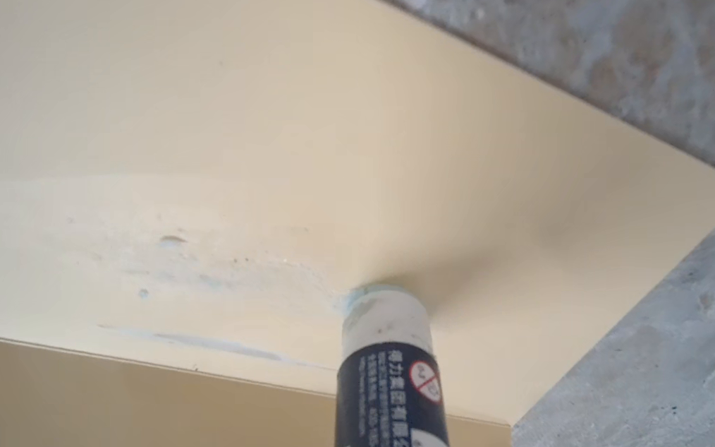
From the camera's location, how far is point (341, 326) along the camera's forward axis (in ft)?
0.444

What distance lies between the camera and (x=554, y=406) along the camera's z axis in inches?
6.61

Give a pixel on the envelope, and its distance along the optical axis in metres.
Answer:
(116, 110), 0.098 metres

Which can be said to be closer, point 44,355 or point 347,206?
point 347,206

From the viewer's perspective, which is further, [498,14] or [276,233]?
[276,233]

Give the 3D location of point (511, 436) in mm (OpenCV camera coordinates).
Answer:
(62, 81, 179)

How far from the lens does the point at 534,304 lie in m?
0.133

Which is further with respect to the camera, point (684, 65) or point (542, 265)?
point (542, 265)

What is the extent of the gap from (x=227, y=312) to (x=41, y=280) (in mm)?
43

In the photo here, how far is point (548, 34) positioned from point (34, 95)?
9.7 cm

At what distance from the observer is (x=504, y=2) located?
89 millimetres

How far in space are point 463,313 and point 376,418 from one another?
0.051 meters

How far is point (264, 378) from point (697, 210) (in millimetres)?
131

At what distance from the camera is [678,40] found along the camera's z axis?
0.094 m

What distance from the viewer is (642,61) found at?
9.6 cm

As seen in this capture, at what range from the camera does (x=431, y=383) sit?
10.2 centimetres

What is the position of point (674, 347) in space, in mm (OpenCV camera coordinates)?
(110, 40, 151)

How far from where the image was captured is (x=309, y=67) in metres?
0.094
